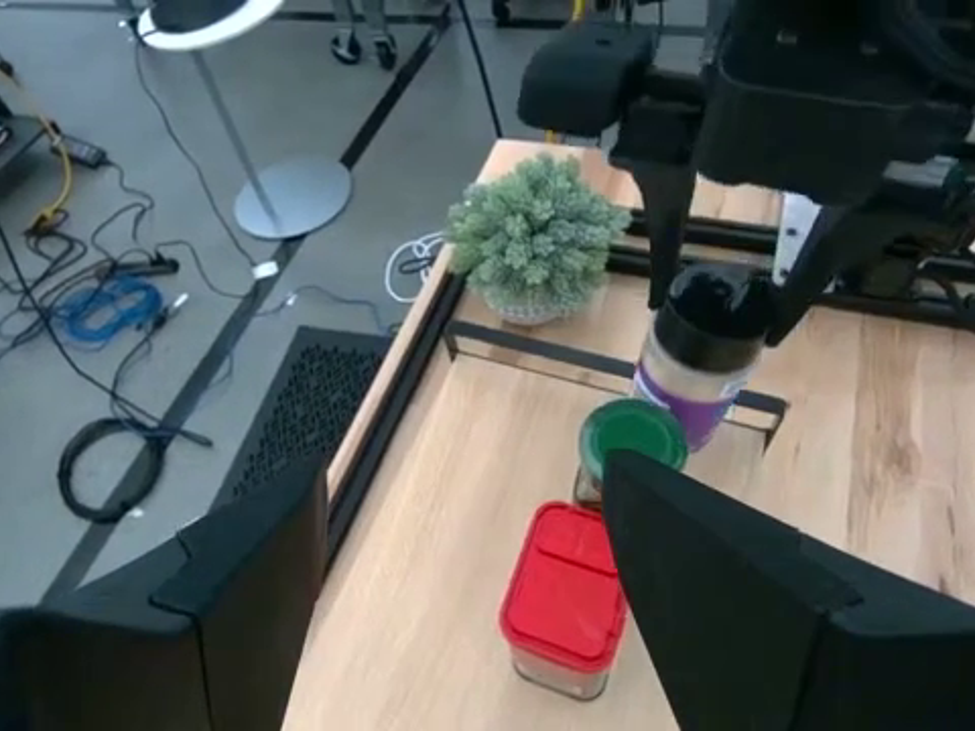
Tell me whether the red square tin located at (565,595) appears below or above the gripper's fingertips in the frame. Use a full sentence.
The red square tin located at (565,595) appears below the gripper's fingertips in the frame.
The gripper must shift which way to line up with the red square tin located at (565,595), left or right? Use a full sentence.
The red square tin located at (565,595) lies to the gripper's right.
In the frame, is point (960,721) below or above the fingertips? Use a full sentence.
Point (960,721) appears below the fingertips in the frame.
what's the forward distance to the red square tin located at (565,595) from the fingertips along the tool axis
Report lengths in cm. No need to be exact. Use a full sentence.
Looking down the gripper's axis, the fingertips are behind the red square tin located at (565,595) by 13cm.
